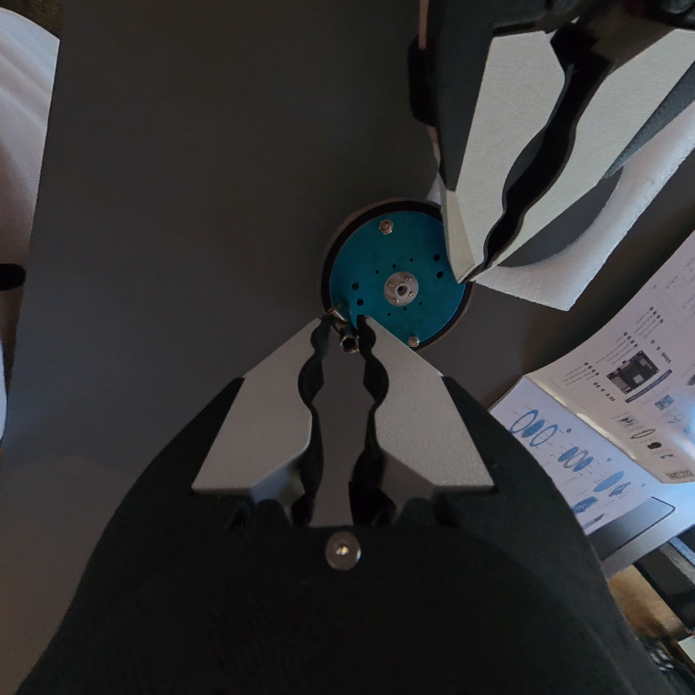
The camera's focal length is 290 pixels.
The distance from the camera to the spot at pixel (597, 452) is 30.1 centimetres.
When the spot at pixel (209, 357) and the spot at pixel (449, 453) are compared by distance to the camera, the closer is the spot at pixel (449, 453).
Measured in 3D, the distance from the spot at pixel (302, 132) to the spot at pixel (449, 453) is 16.6 centimetres.
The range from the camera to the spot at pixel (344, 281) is 16.5 centimetres.
